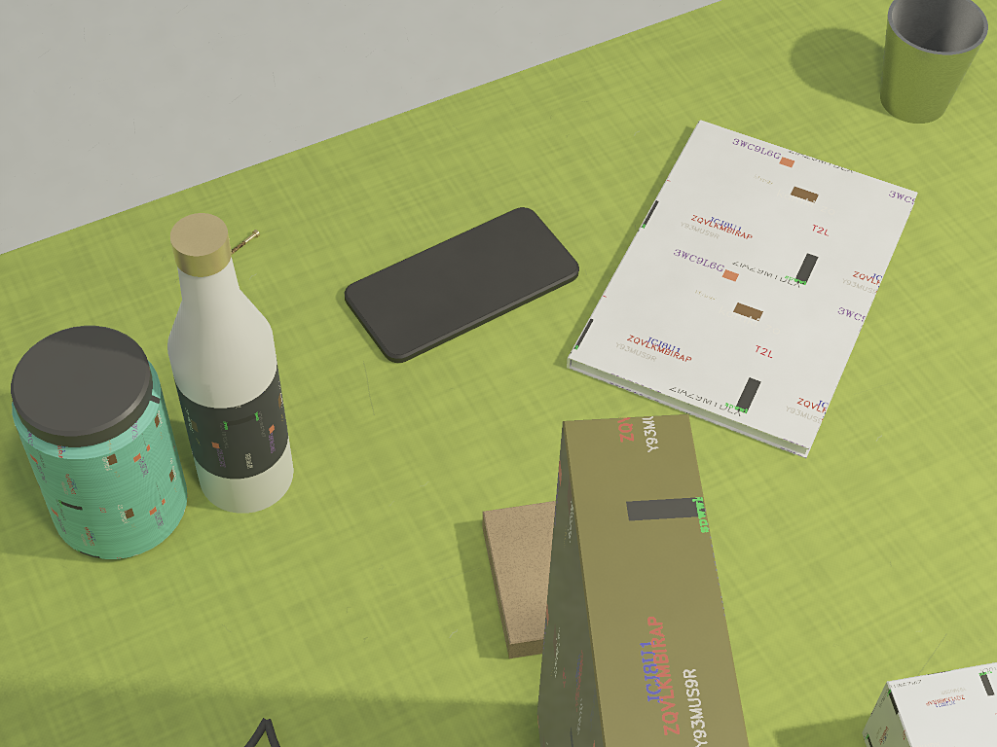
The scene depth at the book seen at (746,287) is 1.119 m.
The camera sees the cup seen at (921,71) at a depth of 1.182 m.
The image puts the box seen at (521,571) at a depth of 0.973 m.
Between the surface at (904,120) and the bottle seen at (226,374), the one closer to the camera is the bottle seen at (226,374).
